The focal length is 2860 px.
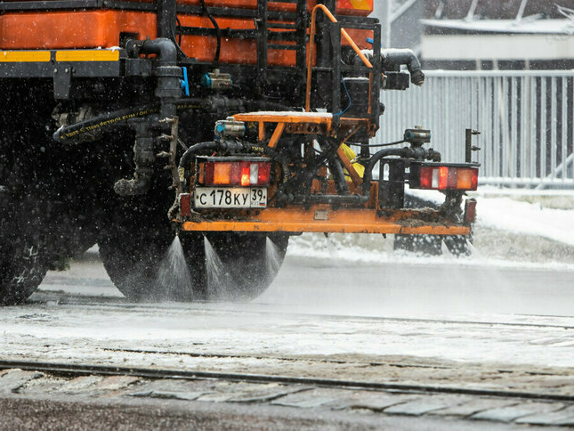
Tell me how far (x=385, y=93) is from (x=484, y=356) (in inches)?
950

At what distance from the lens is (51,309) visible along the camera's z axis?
60.6ft

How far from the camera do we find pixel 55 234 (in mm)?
18826

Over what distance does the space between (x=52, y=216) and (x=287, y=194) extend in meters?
1.72

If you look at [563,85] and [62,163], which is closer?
[62,163]

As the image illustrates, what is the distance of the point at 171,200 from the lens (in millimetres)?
19117

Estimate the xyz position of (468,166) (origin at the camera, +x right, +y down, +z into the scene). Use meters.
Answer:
(1.18, -0.32, 18.63)

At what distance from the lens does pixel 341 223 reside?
17.9 meters

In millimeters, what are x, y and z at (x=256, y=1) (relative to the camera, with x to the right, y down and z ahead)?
(-201, -1423, 18983)

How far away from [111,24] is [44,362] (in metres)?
4.57

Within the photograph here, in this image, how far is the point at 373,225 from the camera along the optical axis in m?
17.9

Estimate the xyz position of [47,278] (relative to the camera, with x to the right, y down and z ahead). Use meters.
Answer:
(-2.10, 0.55, 24.99)

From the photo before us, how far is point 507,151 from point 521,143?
259 mm

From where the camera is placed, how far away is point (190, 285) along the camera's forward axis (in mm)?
20383

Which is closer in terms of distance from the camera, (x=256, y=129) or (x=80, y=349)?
(x=80, y=349)

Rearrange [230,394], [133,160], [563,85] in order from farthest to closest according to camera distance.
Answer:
[563,85] → [133,160] → [230,394]

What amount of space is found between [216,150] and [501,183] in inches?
676

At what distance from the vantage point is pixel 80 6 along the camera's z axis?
57.1 feet

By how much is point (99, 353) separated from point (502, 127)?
2064 centimetres

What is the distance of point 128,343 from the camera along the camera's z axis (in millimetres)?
14624

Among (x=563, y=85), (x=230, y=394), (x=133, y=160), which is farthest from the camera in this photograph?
(x=563, y=85)

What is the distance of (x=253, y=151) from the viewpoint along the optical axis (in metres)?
17.6

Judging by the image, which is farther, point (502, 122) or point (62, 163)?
point (502, 122)
